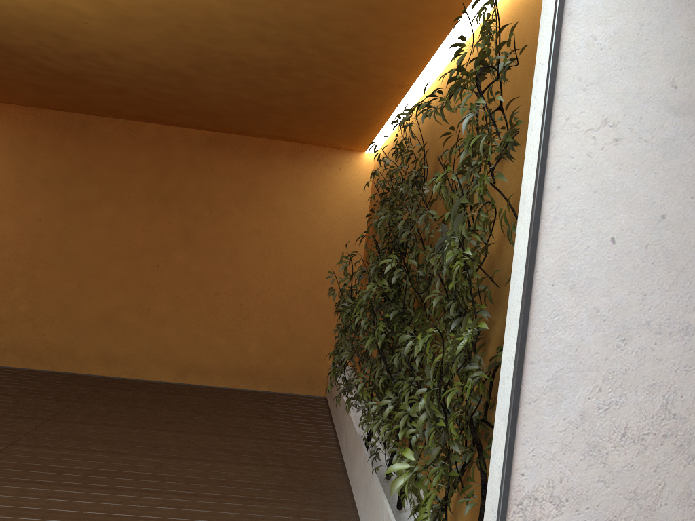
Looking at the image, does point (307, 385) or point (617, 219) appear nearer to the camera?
point (617, 219)

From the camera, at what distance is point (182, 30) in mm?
3932

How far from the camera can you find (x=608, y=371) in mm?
1624

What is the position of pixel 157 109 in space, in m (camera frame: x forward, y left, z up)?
(6.31, 2.00, 1.58)

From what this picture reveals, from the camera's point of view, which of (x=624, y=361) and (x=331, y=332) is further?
(x=331, y=332)

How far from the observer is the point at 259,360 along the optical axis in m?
7.19

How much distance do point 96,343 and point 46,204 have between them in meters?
1.71

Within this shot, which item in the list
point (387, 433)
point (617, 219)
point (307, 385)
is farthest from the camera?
point (307, 385)

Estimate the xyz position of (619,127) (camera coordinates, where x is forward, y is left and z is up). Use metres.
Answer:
(1.63, -0.73, 0.36)

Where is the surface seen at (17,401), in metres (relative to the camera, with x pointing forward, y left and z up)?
(5.52, 3.03, -1.30)

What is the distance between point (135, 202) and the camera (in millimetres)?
7048

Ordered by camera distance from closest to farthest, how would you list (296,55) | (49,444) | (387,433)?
(387,433)
(296,55)
(49,444)

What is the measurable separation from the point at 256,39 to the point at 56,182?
13.6 feet

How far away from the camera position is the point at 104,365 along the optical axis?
276 inches

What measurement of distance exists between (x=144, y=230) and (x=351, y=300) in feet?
13.9

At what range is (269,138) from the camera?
7170 mm

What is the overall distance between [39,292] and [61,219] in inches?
34.7

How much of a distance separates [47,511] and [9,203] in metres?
4.60

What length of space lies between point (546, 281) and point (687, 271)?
0.40m

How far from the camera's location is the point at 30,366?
694 cm

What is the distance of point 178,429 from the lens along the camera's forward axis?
17.3 feet

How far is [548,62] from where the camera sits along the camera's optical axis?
5.39 feet

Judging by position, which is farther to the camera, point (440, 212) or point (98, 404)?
point (98, 404)
